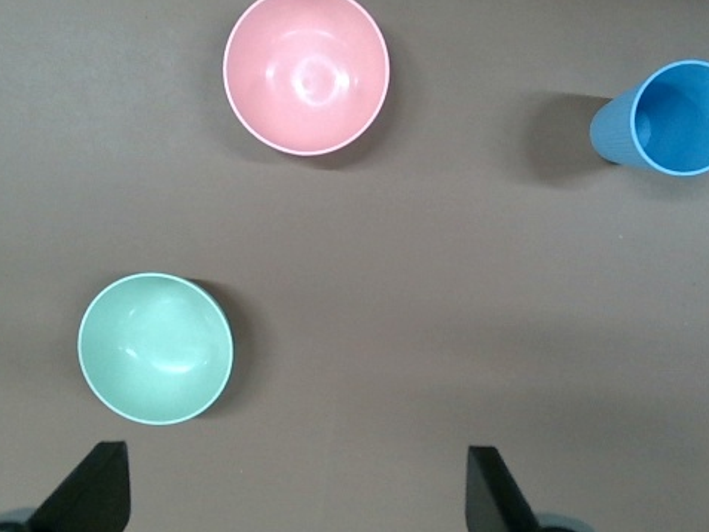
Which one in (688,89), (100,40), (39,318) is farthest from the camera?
(39,318)

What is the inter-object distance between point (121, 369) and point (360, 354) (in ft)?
0.734

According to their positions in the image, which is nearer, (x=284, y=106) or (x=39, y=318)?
(x=284, y=106)

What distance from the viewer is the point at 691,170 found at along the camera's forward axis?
44.0 cm

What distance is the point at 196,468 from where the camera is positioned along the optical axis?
0.566 meters

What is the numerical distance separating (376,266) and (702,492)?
389 mm

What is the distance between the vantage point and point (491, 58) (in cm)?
51.1

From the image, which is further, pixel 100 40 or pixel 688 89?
pixel 100 40

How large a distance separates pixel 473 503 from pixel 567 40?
47.6cm

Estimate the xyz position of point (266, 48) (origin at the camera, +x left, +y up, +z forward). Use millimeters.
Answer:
(75, 186, 483)

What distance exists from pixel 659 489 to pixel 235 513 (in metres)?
0.416

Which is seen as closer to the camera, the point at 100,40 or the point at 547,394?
the point at 100,40

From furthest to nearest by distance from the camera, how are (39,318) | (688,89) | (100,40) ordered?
(39,318), (100,40), (688,89)

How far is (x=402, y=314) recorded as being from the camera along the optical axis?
1.783 feet

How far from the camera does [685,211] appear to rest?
532 mm

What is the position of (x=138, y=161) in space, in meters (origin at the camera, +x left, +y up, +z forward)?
(0.199, 0.097, 0.522)

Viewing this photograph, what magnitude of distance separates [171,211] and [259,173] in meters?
0.090

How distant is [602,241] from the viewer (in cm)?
53.5

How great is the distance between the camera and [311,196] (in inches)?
20.78

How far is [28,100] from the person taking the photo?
0.513 meters

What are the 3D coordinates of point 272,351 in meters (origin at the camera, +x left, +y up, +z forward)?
(0.078, -0.081, 0.549)

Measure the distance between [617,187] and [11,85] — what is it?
0.563 meters

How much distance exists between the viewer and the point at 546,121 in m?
0.519
